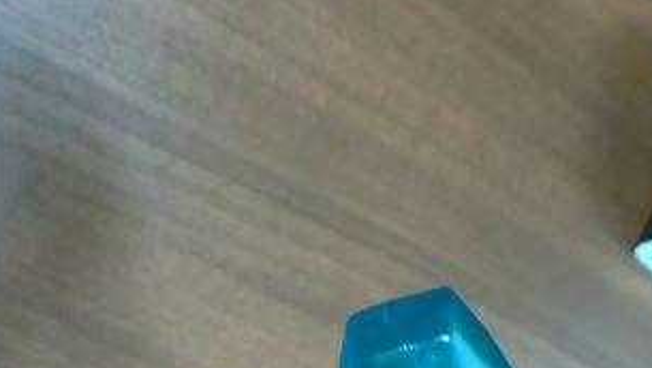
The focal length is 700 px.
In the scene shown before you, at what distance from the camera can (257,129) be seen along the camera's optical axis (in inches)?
14.16

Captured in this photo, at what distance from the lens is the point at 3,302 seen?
0.327 meters

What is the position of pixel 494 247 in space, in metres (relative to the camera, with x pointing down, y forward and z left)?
(0.036, 0.387, -0.096)

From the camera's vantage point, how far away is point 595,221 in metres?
0.404

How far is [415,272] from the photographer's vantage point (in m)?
0.374

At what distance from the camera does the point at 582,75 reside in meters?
0.409

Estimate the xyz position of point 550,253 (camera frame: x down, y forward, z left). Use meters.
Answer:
(0.041, 0.395, -0.133)

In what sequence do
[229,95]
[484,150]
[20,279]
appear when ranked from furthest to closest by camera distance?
1. [484,150]
2. [229,95]
3. [20,279]

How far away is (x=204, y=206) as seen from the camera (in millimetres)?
350

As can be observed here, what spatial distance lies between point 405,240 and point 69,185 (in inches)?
6.35

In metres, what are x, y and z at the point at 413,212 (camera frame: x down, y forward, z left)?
(0.016, 0.376, -0.048)

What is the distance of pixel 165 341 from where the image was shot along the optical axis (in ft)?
1.119

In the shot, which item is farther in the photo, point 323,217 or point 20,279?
point 323,217

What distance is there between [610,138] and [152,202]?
0.266 meters

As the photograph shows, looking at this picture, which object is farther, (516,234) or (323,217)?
(516,234)

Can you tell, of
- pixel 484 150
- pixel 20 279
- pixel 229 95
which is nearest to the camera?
pixel 20 279

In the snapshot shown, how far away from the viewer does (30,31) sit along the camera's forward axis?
0.339m

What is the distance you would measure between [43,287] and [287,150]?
0.409 feet

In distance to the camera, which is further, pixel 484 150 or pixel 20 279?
pixel 484 150

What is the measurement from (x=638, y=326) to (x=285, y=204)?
23.3 centimetres

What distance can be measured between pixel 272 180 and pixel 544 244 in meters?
0.161

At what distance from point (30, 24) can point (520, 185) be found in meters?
0.254

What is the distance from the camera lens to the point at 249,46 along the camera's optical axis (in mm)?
362
